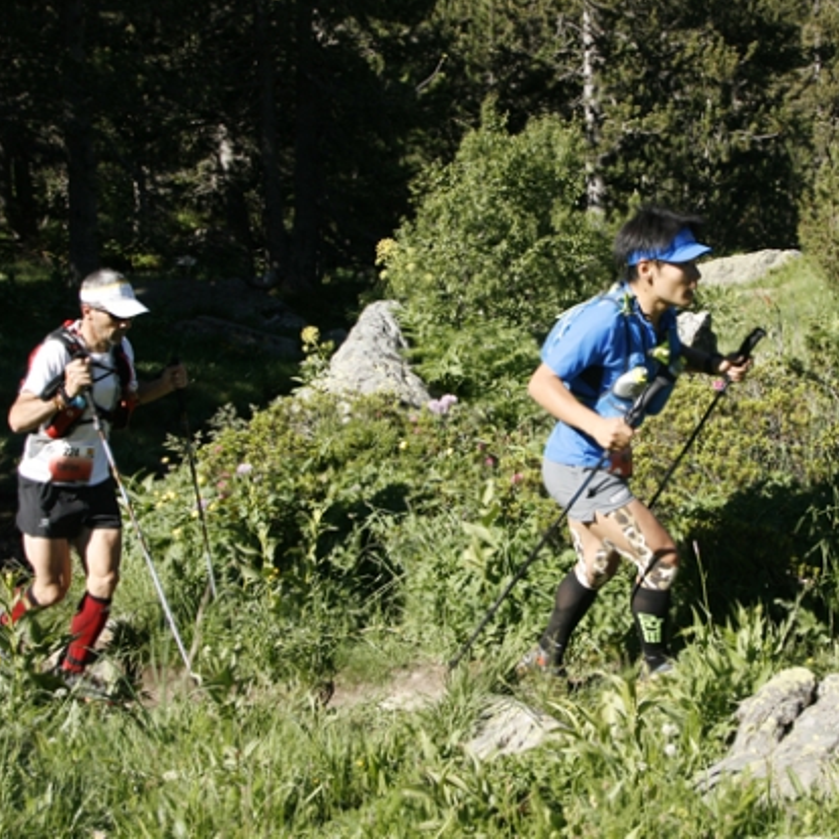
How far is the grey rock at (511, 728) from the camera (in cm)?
414.5
